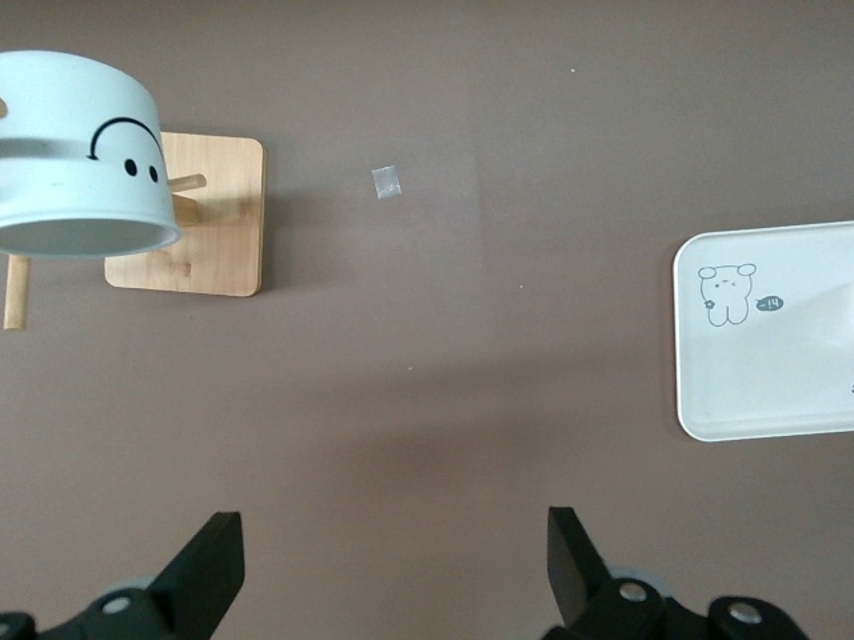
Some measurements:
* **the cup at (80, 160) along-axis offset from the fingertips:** 9.8 centimetres
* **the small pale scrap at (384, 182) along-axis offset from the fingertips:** 37.9 centimetres
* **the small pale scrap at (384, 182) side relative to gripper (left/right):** left
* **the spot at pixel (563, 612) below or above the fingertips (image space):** below
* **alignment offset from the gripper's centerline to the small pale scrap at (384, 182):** left: 3.7 centimetres, then up: 17.6 centimetres
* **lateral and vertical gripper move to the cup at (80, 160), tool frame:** left: 16.1 centimetres, then up: 13.5 centimetres
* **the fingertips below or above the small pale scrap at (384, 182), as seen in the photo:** below
